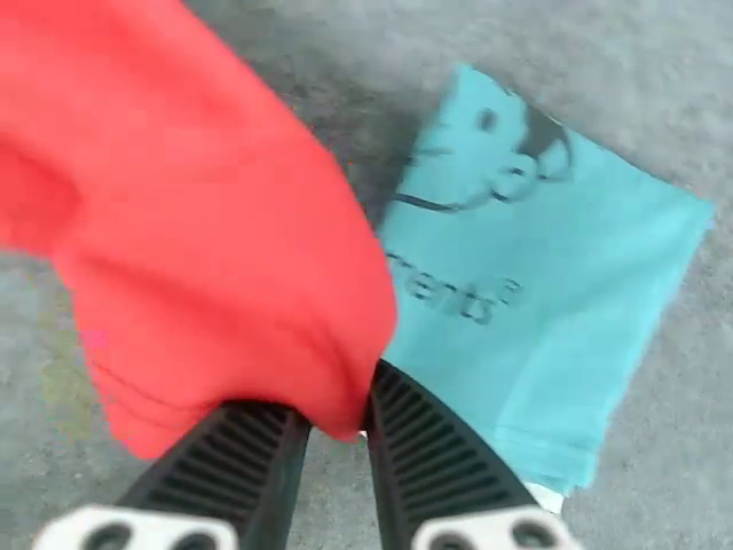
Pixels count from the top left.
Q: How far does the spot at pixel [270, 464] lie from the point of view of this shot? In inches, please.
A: 3.6 inches
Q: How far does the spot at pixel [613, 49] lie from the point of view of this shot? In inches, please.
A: 11.8 inches
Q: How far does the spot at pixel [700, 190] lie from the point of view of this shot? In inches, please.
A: 13.0 inches
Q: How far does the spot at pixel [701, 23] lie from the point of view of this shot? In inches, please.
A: 12.4 inches
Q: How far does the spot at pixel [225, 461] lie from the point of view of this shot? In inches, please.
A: 3.5 inches
